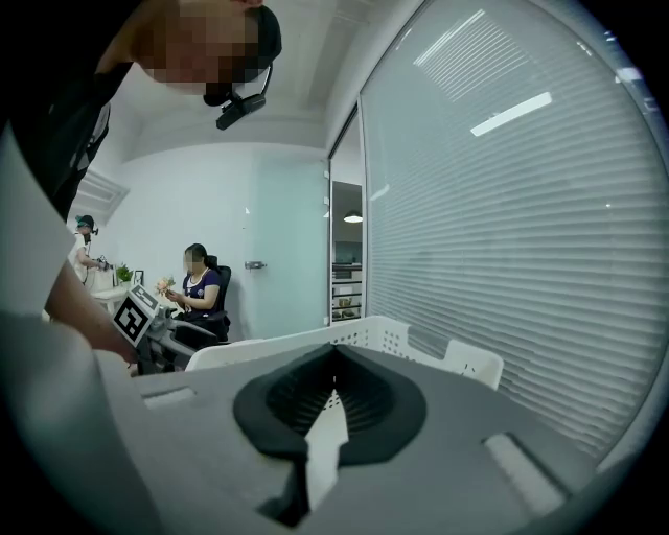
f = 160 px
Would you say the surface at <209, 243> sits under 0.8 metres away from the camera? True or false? False.
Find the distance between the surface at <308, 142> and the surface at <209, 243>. 1.80 metres.
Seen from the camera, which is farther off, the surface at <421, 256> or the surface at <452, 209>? The surface at <421, 256>.
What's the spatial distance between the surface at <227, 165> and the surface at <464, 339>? 2.49 metres.
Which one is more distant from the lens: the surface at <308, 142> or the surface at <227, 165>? The surface at <308, 142>.
